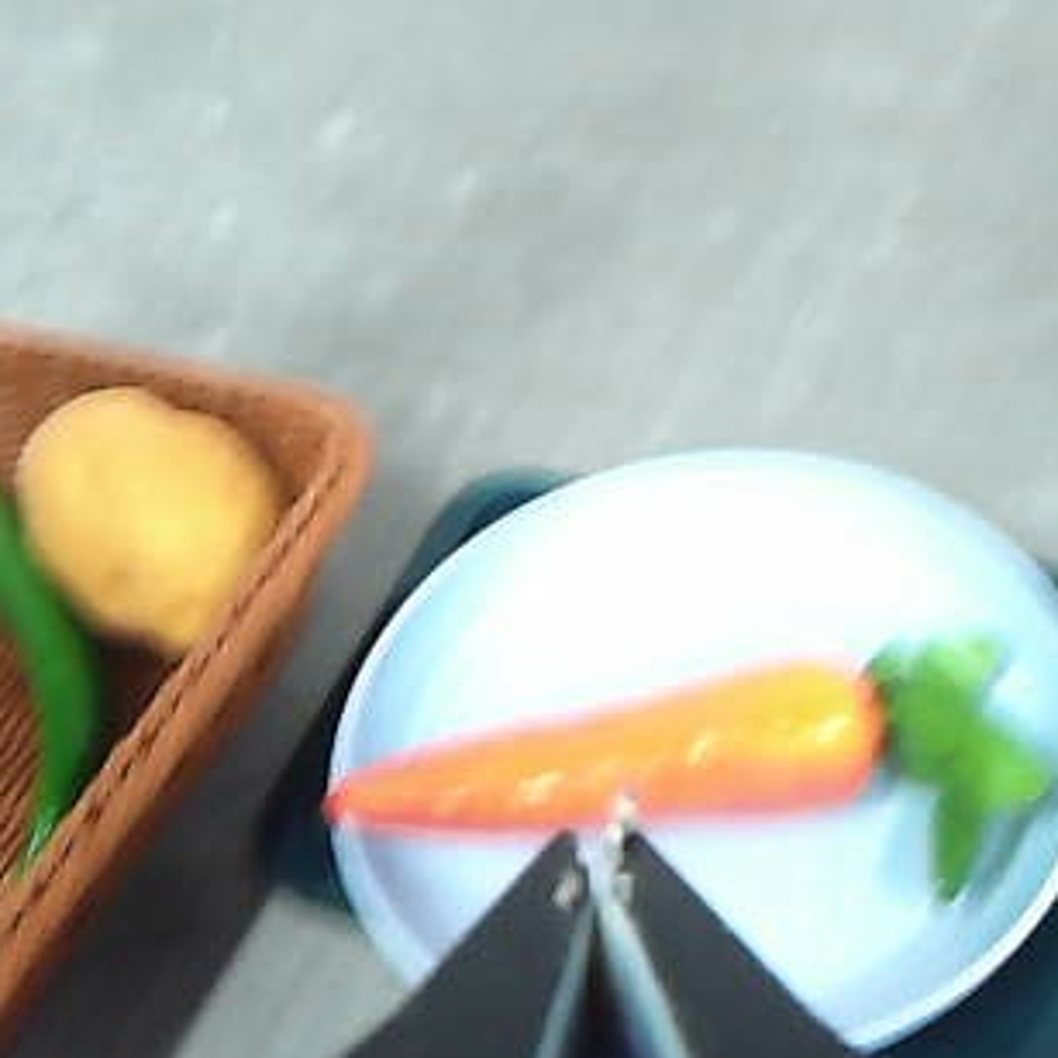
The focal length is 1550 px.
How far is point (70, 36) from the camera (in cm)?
78.5
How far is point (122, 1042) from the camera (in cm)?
40.5
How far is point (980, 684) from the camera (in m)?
0.40
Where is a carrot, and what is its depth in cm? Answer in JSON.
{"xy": [770, 739], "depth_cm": 38.5}
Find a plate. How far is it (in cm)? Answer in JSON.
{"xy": [663, 573], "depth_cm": 46.7}
